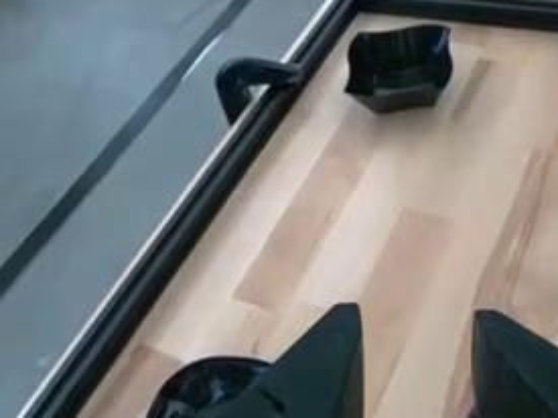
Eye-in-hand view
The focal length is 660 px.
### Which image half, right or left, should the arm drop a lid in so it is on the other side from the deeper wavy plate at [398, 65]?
left

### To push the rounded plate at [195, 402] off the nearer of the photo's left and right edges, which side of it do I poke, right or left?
right

